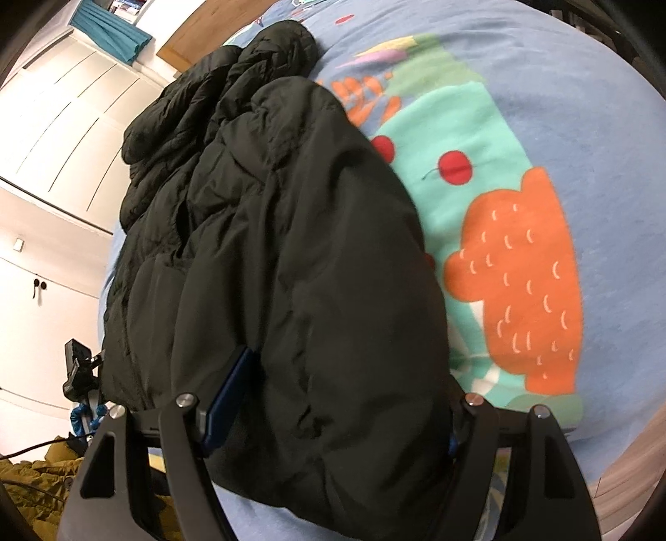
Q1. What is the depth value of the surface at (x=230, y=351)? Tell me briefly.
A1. I'd say 11.1cm.

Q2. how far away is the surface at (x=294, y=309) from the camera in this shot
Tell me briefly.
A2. It's 9.9cm away.

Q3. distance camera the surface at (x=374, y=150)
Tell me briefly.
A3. About 10.8cm.

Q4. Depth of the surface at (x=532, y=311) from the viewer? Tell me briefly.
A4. I'd estimate 8.2cm.

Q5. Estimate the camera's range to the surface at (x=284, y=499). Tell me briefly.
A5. About 8.5cm.

